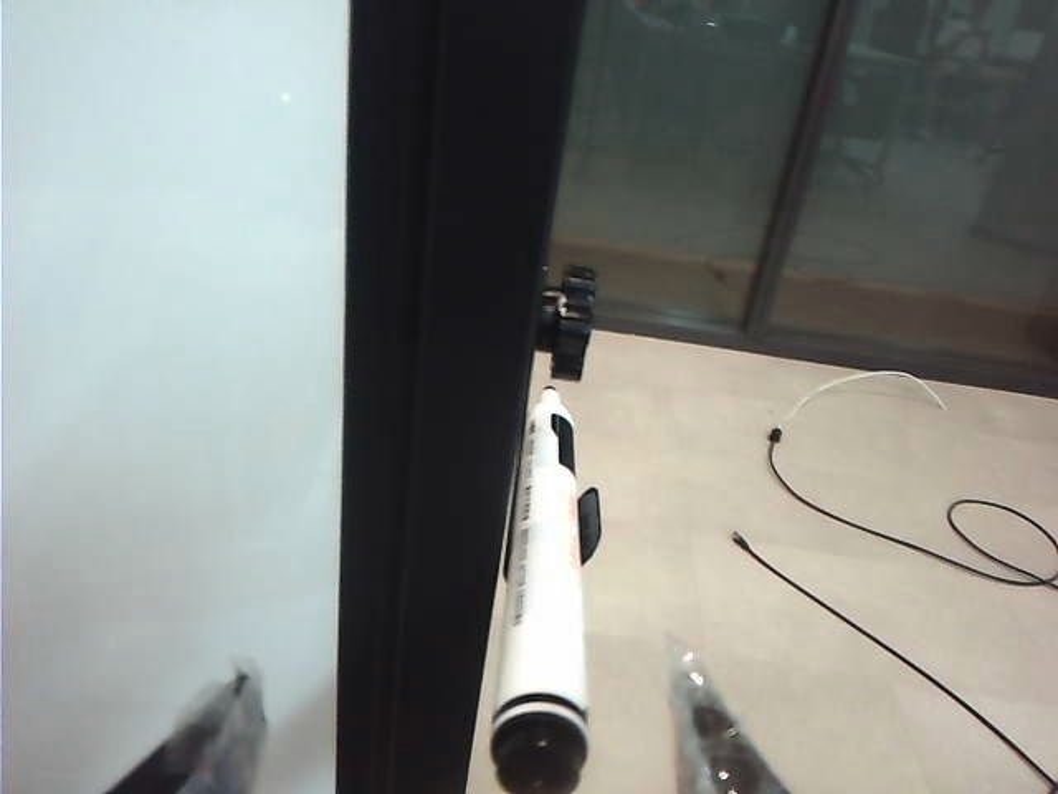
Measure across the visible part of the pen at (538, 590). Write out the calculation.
Actual size ≈ 1.5 cm
Edges: (505, 589), (583, 593)
Size in the image = √((583 - 505)² + (593 - 589)²) = 78 px
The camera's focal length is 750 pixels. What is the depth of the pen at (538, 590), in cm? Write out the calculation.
Distance = focal length · actual size / size in the image = 750 · 1.5 / 78 = 14.4 cm
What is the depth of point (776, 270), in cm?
214.6
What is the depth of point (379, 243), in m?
0.132
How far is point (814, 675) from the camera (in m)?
1.257
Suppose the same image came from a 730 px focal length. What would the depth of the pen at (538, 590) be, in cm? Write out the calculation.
Distance = focal length · actual size / size in the image = 730 · 1.5 / 78 = 14.0 cm
